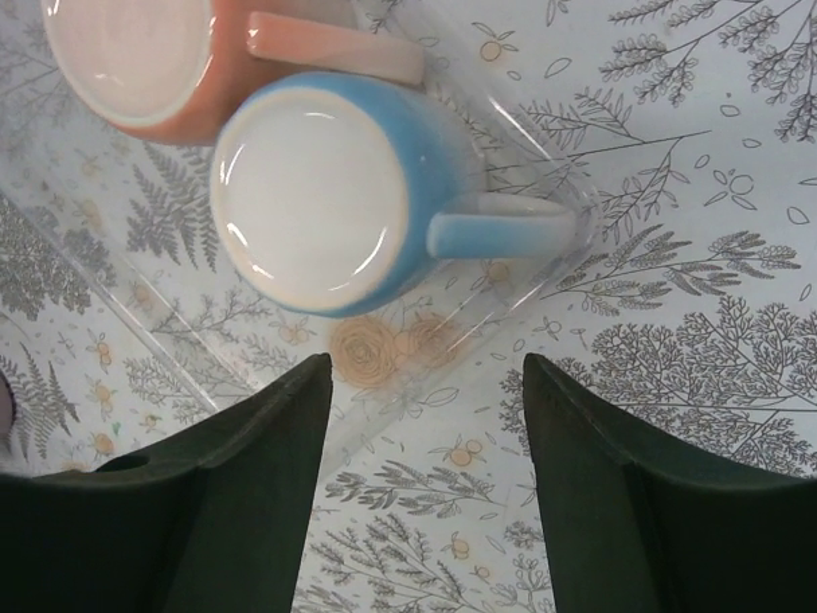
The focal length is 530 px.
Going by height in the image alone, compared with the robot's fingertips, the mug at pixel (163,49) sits higher.
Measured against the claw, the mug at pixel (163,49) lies left.
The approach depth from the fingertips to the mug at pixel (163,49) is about 91 millimetres.
